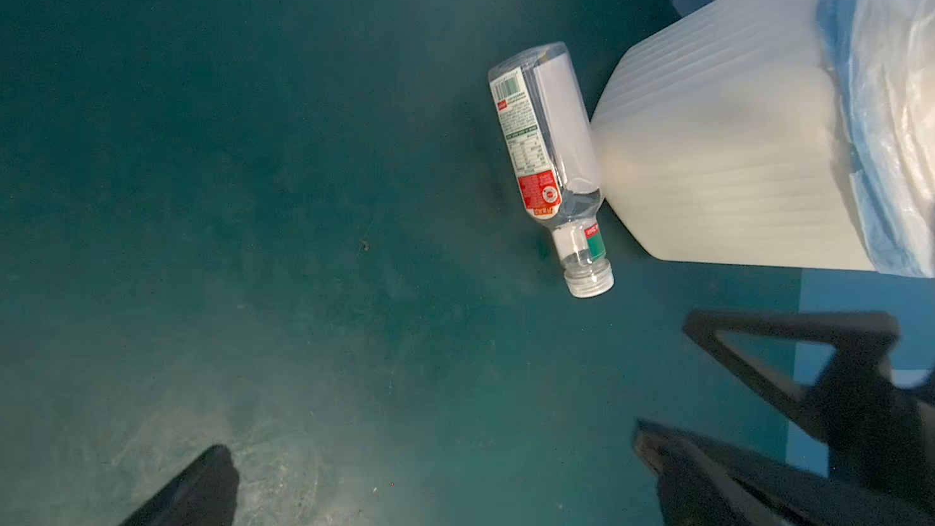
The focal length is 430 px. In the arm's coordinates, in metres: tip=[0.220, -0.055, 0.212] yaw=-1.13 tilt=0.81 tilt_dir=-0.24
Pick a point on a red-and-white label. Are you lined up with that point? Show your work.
Red-and-white label: at (540, 153)
Going straight down, the gripper lands at: (260, 338)
Offset right in the picture ≈ 0.179 m
Offset up in the picture ≈ 0.119 m
Picture right, in the arm's axes = (cos(yaw), sin(yaw)) = (cos(-1.13), sin(-1.13)) = (0.427, -0.904)
Picture up, in the arm's axes = (-sin(yaw), cos(yaw)) = (0.904, 0.427)
Move = offset right × picture right + offset up × picture up = 0.179 × (0.427, -0.904) + 0.119 × (0.904, 0.427) = (0.184, -0.111) m
New position = tip + move = (0.220, -0.055) + (0.184, -0.111) = (0.404, -0.166) m
Distance to move = √(0.184² + (-0.111)²) = 0.215 m
Lined up (within 0.02 m)? 0.215 ≥ 0.02, so no
